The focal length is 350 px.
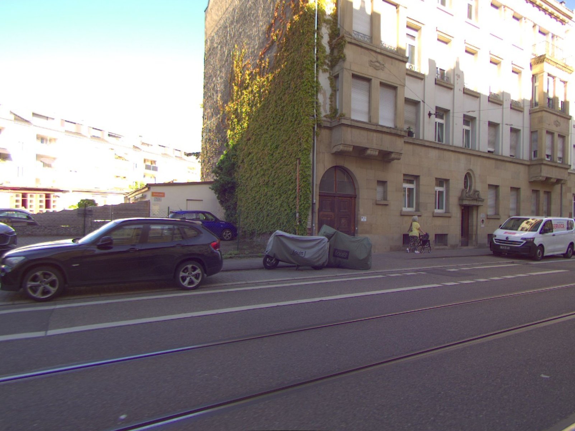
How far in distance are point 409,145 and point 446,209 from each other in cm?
423

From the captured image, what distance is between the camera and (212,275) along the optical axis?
9228mm

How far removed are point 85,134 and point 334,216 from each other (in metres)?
56.7

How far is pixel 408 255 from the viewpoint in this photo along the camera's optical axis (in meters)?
14.6

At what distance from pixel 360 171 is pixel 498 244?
732 centimetres

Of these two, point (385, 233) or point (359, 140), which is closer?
point (359, 140)

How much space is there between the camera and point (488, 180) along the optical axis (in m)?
21.0

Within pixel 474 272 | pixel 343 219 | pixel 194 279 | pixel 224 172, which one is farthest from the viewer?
pixel 224 172

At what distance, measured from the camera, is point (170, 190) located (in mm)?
22060

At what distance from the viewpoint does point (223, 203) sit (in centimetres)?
2112

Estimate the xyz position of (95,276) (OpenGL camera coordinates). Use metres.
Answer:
(-3.88, -1.19, -7.18)

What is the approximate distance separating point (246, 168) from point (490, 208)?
15.0 metres

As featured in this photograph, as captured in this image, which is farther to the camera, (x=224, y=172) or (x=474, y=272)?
(x=224, y=172)

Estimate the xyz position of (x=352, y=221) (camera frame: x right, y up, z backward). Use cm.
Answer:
(294, -24, -1597)

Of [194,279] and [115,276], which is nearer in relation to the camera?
[115,276]

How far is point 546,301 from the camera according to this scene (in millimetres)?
6743

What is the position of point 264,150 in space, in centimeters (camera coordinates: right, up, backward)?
(-107, 297, -1683)

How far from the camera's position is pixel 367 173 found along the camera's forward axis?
52.8 feet

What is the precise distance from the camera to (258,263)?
11.1m

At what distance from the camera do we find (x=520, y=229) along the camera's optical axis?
16.0m

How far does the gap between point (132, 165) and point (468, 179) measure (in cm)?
6389

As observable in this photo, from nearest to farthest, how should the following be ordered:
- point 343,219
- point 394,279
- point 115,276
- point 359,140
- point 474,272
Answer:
point 115,276 → point 394,279 → point 474,272 → point 359,140 → point 343,219

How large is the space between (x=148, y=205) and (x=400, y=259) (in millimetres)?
15169
